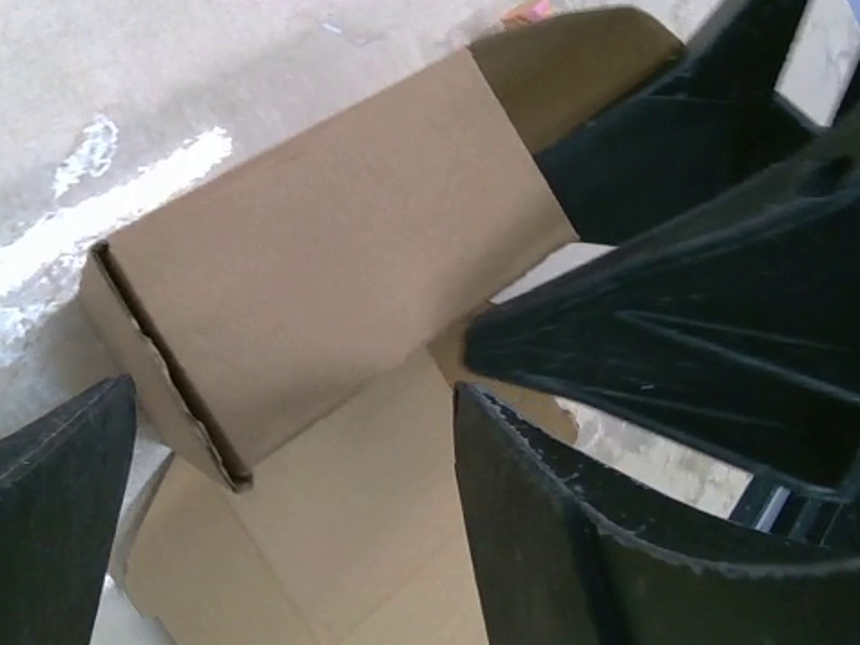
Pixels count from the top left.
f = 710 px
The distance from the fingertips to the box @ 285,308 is 0.020 m.
